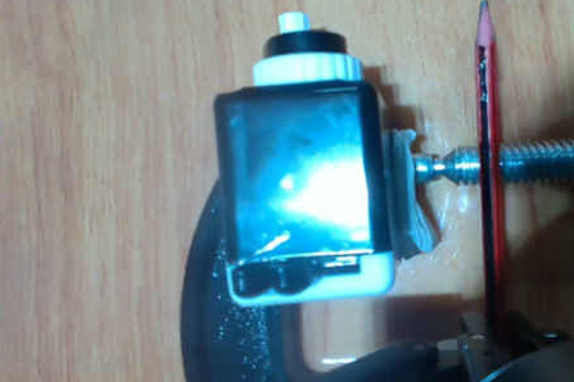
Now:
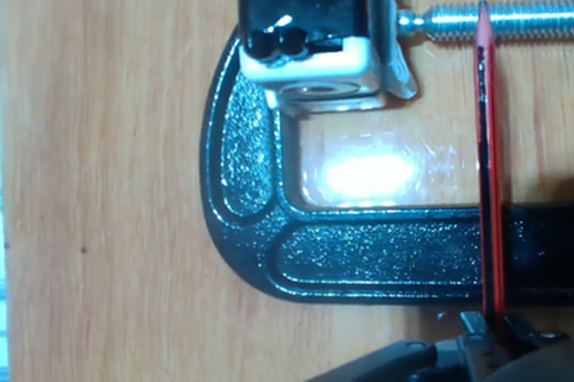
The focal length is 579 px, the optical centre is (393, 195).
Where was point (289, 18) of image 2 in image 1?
[288, 234]
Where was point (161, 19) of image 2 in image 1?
[127, 157]
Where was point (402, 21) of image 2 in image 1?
[419, 168]
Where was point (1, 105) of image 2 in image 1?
out of view
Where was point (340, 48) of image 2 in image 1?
[357, 268]
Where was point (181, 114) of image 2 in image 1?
[157, 269]
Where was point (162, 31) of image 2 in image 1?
[129, 171]
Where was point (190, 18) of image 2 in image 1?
[162, 155]
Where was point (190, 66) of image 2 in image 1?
[165, 211]
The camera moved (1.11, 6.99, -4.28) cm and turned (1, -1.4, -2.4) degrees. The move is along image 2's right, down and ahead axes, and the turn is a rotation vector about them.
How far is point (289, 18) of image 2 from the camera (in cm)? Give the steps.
Same point in image 1: (288, 234)
Lens distortion: small
Corrected for the turn = (288, 234) rotated by (-1, 1.4, 2.4) degrees = (301, 240)
Shift in y = 240 − 18 = 222 px
Pixels from centre = 240 − 195 = 45 px
Depth = (focal length × move down − pixels from centre × move ahead) ÷ shift = (579 × 6.99 − 45 × (-4.28)) ÷ 222 = (4047.21 − (-192.6)) ÷ 222 = 4239.81 ÷ 222 = 19.1 cm
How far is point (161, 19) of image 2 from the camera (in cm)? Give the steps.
Same point in image 1: (127, 157)
Lens distortion: small
Corrected for the turn = (127, 157) rotated by (-1, 1.4, 2.4) degrees = (146, 157)
Shift in y = 157 − 19 = 138 px
Pixels from centre = 157 − 195 = -38 px
Depth = (focal length × move down − pixels from centre × move ahead) ÷ shift = (579 × 6.99 − (-38) × (-4.28)) ÷ 138 = (4047.21 − 162.64) ÷ 138 = 3884.57 ÷ 138 = 28.1 cm
